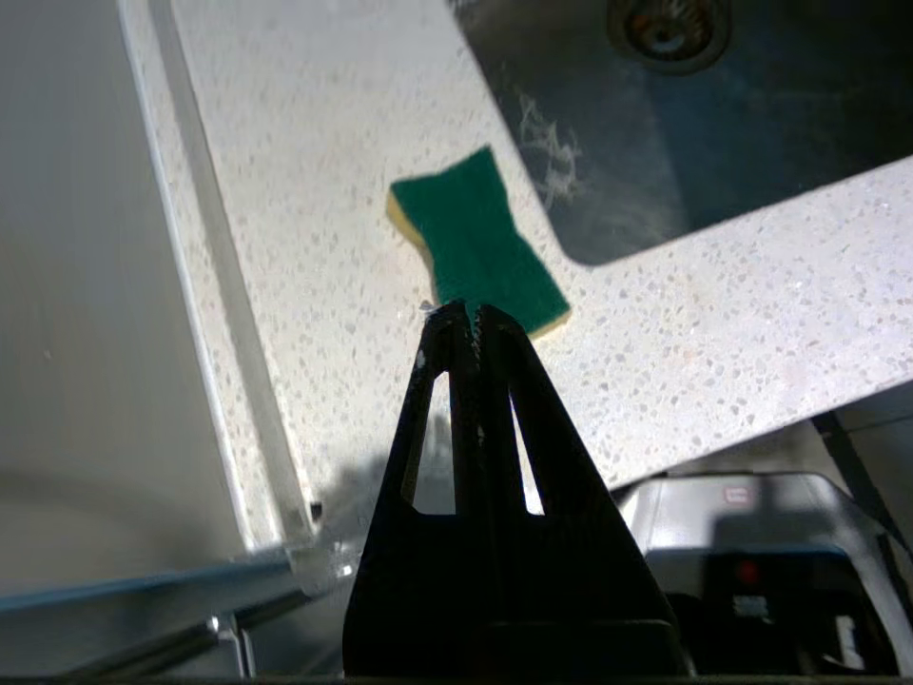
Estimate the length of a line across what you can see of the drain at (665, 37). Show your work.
Actual size ≈ 10.9 cm
Opposite edges: (609, 37), (728, 37)
Size in pixels = 728 - 609 = 119 px
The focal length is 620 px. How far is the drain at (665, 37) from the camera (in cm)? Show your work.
Depth = focal length * actual size / size in pixels = 620 * 10.9 / 119 = 56.8 cm
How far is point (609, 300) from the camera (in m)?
0.285
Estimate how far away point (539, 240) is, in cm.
29.5
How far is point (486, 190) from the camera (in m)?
0.292
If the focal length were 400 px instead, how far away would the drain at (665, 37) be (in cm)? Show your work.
Depth = focal length * actual size / size in pixels = 400 * 10.9 / 119 = 36.6 cm
